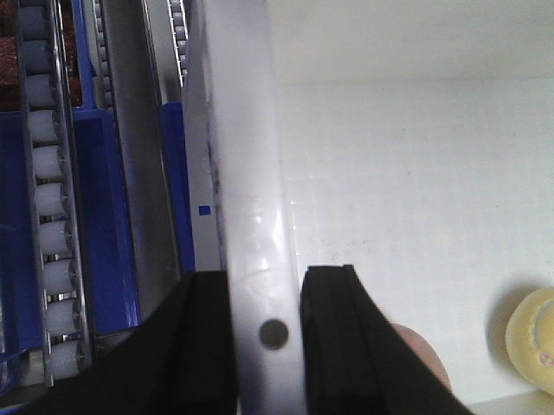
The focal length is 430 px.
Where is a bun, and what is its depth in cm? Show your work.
Pixel: (533, 341)
Opposite edges: (529, 294), (529, 382)
Size in pixels = 382 - 294 = 88 px
Actual size ~ 6.4 cm
Depth = focal length * actual size / size in pixels = 430 * 6.4 / 88 = 31.3 cm
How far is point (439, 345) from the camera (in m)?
0.336
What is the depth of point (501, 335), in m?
0.345
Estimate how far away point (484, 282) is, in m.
0.347
